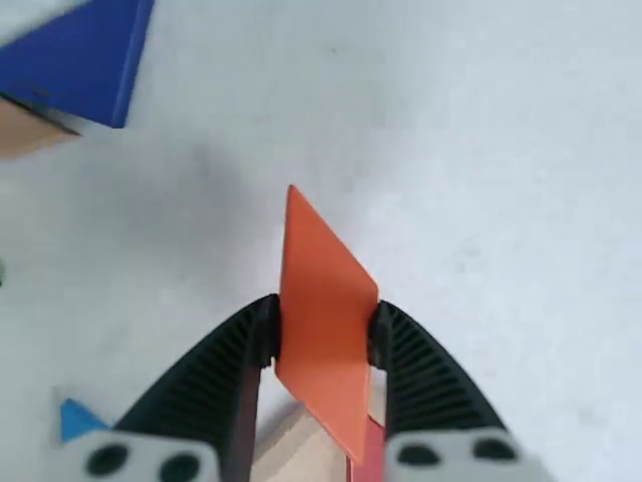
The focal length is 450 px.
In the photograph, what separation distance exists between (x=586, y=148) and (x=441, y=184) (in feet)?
0.159

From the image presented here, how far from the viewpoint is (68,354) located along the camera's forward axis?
0.505 feet

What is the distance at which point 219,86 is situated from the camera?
0.133 meters

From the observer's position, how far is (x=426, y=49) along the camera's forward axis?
0.442 feet

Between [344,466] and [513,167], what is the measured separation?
0.124 m

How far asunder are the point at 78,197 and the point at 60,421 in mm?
83

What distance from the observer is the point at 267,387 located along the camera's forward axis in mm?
166

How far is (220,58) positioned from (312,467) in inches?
5.72

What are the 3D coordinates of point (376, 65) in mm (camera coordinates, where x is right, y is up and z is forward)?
(13, 52, 135)

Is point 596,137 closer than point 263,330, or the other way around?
point 263,330

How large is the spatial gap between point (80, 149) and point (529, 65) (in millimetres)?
137

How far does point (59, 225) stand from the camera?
0.141 meters

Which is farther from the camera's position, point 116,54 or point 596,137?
point 596,137

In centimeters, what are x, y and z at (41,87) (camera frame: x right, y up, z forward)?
(-7.9, 4.2, 12.3)

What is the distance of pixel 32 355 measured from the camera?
15.3cm

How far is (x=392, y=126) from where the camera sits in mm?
141

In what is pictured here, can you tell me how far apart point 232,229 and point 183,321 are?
0.122 feet

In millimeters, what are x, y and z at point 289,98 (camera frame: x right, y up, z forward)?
(-13, 43, 136)

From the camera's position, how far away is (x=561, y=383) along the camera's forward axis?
0.573 ft

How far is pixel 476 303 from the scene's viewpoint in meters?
0.162
